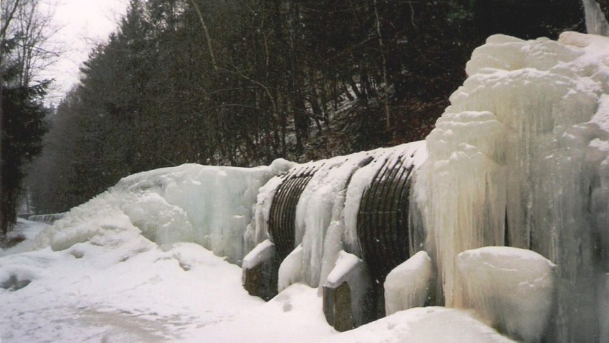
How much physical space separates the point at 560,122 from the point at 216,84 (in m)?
14.8

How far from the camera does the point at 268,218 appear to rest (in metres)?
8.76

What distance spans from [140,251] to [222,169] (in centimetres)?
239

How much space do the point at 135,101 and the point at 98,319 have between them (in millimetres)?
18664

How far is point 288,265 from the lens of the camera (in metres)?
7.16

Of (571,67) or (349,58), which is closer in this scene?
(571,67)

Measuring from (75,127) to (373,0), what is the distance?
2388cm

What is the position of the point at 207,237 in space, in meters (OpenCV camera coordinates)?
(-1.96, 1.33, 10.17)

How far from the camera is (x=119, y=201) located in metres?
11.9

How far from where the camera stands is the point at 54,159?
116 ft

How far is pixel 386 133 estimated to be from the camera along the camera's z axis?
12055mm

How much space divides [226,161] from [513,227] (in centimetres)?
1562

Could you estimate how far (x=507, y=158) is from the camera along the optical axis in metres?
4.16

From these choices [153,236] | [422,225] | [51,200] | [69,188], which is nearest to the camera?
[422,225]

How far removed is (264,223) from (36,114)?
53.4ft

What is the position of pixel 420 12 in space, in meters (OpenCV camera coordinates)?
(3.03, -4.16, 13.17)

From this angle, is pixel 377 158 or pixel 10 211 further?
pixel 10 211

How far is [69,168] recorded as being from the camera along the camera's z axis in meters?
29.3

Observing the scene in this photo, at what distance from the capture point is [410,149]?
19.6ft

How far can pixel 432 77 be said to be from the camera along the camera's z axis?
42.2ft

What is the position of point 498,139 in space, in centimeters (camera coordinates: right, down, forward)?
(162, -27, 420)

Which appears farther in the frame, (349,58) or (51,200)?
(51,200)

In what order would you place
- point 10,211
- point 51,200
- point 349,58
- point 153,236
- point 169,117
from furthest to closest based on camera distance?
point 51,200 → point 10,211 → point 169,117 → point 349,58 → point 153,236
